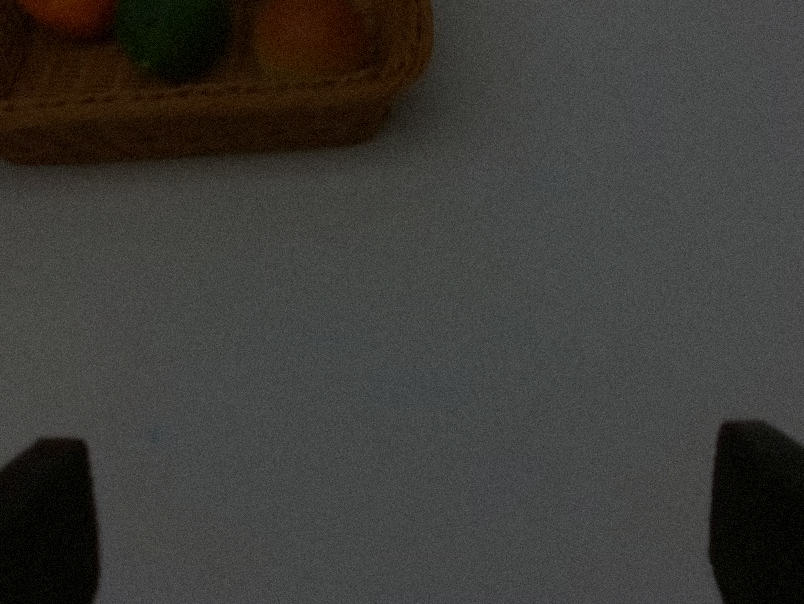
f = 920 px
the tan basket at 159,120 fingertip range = 39.2 cm.
